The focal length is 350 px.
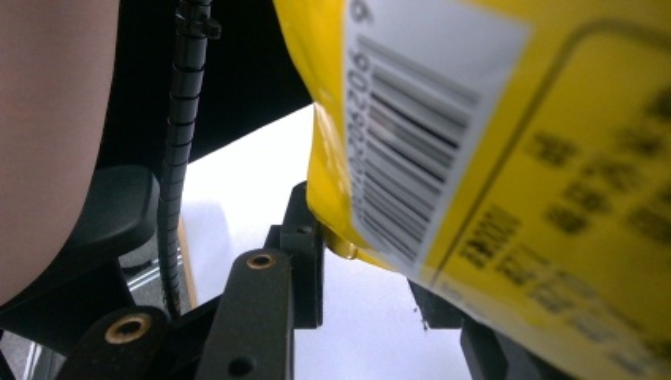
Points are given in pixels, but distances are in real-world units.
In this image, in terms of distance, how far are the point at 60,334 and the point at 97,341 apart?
0.265 meters

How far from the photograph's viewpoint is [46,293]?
0.734ft

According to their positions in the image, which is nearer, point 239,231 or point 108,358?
point 108,358

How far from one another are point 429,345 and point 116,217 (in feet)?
0.676

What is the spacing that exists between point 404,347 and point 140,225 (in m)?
0.179

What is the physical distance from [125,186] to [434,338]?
22.5 cm

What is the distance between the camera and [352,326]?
20.3 cm

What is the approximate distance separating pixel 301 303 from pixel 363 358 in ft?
0.396

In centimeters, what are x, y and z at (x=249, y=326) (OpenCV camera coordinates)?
(-1.5, 2.4, 6.0)

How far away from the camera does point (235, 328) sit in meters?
0.060

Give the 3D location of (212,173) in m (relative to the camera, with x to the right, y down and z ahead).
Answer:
(-0.121, -0.016, 0.341)

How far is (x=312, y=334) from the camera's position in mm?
206

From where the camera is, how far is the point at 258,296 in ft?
0.219

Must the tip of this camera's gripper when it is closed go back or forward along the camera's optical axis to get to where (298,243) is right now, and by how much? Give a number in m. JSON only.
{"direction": "back", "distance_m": 0.024}

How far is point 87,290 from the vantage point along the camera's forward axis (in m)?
0.245

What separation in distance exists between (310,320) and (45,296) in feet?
0.755

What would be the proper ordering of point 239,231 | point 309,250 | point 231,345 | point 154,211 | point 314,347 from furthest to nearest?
1. point 239,231
2. point 154,211
3. point 314,347
4. point 309,250
5. point 231,345

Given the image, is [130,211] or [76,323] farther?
[76,323]

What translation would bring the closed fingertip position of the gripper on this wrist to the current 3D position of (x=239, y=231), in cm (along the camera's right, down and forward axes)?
(-8.6, 2.8, 16.5)

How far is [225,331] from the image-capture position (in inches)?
2.34

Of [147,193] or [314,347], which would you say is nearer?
[314,347]

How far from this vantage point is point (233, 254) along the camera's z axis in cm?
26.4

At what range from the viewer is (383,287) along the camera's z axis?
0.701 feet

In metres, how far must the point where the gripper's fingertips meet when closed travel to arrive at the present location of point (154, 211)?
0.183

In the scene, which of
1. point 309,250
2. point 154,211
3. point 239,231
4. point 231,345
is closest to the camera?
point 231,345

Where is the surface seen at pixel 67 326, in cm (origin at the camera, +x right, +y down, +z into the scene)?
(-19.8, 10.1, 25.2)
